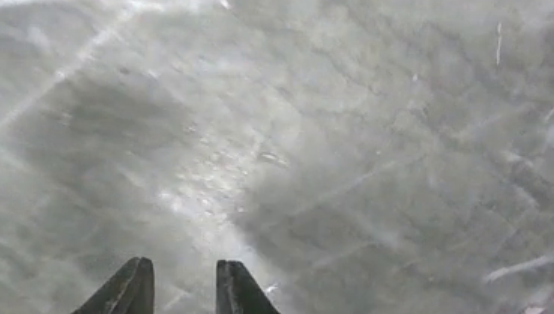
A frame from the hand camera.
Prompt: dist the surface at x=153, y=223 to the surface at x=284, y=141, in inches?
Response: 1.8 in

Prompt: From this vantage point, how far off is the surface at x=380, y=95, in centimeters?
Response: 15.9 cm

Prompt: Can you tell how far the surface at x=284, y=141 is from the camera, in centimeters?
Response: 16.8 cm

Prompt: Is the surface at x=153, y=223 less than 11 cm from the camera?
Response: No

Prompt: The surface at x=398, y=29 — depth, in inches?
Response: 6.1 in

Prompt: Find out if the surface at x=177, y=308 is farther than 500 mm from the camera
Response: No

